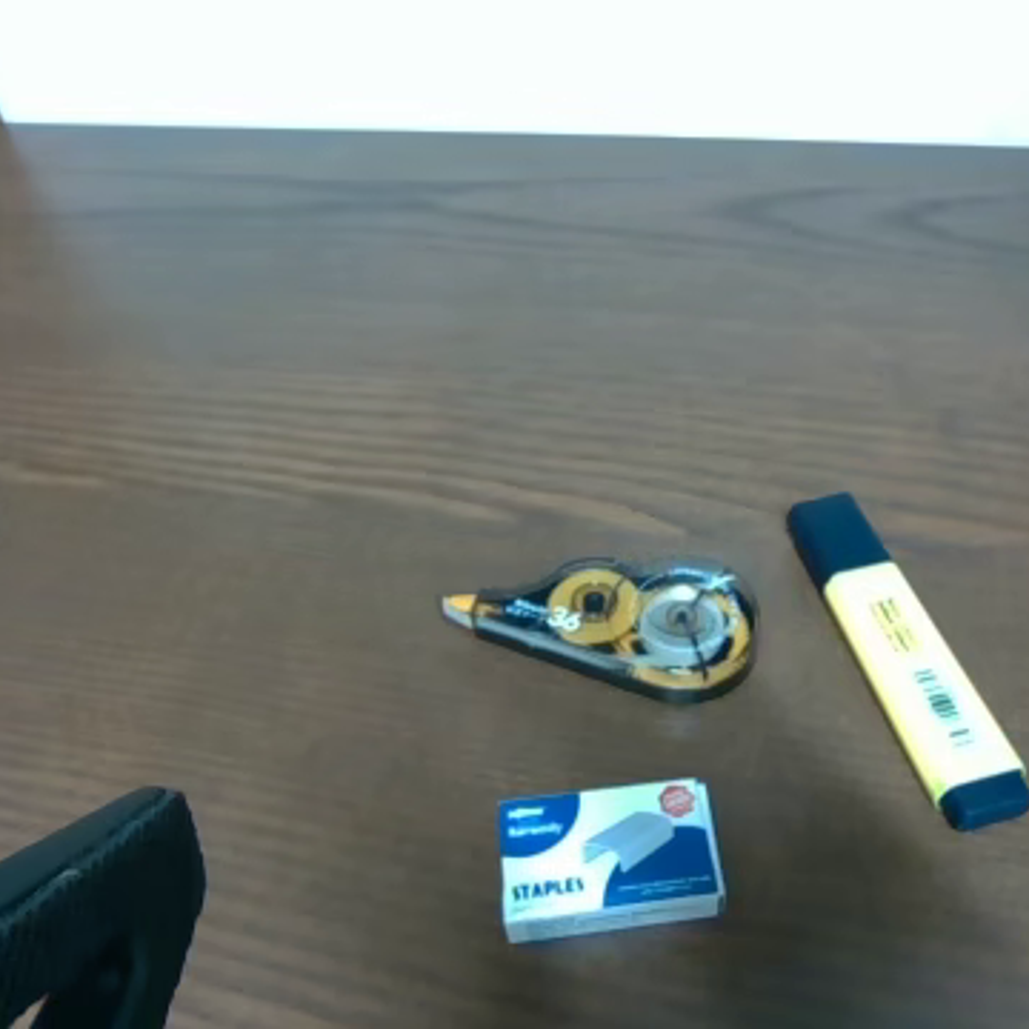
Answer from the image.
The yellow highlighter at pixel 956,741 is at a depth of 9.6 inches.
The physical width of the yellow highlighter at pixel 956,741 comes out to 0.9 inches.
